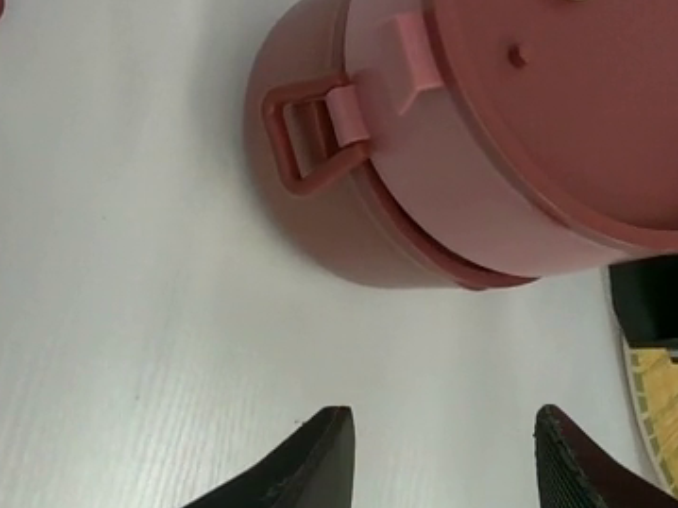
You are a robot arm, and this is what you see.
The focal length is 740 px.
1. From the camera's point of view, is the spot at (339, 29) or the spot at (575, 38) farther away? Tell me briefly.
The spot at (339, 29), by depth.
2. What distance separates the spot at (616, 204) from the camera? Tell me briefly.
21.4 centimetres or so.
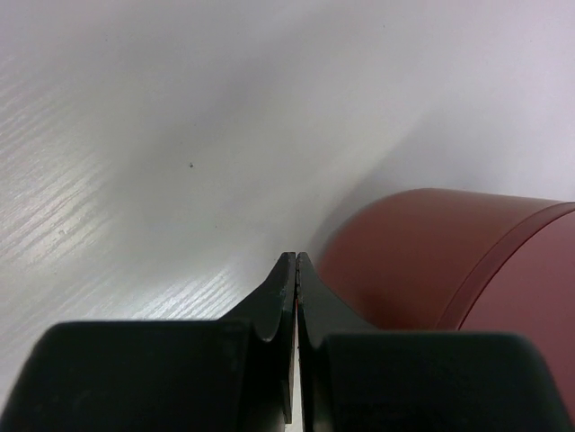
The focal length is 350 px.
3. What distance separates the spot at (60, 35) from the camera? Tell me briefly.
13.2 centimetres or so.
